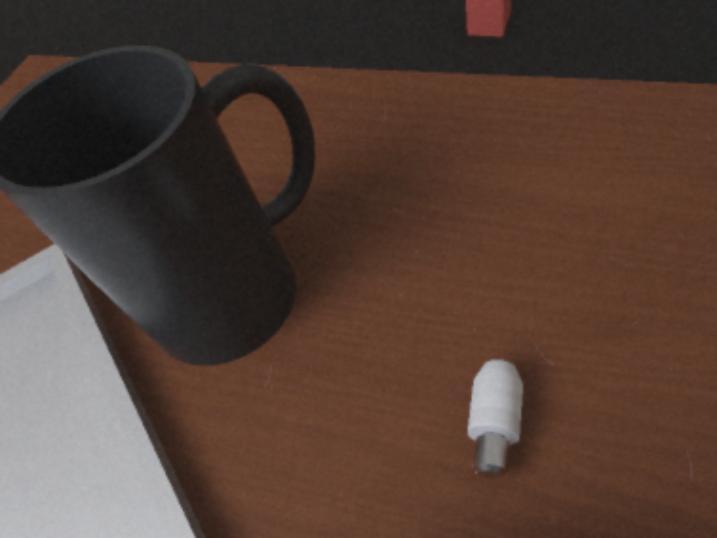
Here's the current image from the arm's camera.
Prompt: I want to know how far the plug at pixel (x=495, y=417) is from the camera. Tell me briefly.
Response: Depth: 0.186 m.

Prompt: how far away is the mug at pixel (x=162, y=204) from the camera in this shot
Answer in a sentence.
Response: It's 0.184 m away.

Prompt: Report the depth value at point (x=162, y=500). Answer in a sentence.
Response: The camera is 0.202 m from point (x=162, y=500).

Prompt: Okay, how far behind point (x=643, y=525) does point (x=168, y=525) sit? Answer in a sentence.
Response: Point (x=168, y=525) sits 0.026 m further back.

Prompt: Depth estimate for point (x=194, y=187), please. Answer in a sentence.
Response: Point (x=194, y=187) sits about 0.190 m away.

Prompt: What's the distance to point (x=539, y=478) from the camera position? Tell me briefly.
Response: 0.187 m, roughly.

